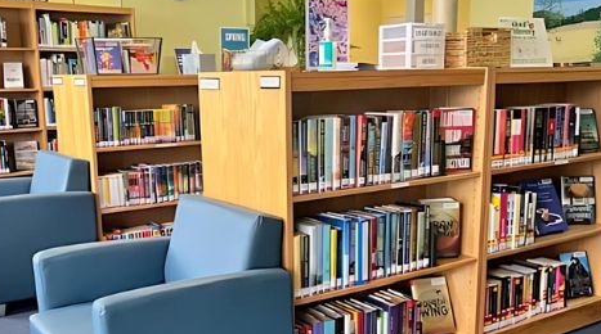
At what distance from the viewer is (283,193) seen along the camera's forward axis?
6.60 ft

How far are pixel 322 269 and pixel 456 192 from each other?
2.71 feet

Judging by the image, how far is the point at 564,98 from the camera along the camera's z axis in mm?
3234

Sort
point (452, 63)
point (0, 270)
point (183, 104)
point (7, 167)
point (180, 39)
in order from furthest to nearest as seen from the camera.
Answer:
point (180, 39)
point (7, 167)
point (183, 104)
point (0, 270)
point (452, 63)

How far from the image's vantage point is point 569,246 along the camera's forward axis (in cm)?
327

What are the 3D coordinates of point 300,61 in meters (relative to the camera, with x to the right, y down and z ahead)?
(0.00, -0.49, 2.62)

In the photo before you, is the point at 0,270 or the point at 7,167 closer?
the point at 0,270

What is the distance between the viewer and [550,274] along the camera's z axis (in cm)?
296

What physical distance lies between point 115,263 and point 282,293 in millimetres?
769

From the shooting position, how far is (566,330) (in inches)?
119

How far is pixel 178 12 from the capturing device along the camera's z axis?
6132mm

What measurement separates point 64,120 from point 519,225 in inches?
108

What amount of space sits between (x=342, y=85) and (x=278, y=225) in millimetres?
564

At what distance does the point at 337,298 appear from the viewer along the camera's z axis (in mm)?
2421

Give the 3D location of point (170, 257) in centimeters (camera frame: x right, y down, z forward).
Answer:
(-54, 38, 237)

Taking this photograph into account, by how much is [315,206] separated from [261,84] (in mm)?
654

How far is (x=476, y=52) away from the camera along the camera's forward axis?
8.14 feet

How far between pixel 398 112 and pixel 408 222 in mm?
464

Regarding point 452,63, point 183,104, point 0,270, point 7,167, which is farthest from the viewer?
point 7,167

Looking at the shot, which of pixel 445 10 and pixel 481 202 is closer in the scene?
pixel 481 202

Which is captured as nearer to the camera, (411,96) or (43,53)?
(411,96)

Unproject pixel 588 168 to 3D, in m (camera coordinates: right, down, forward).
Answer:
(1.60, 0.01, 3.22)

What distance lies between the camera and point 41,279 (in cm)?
219
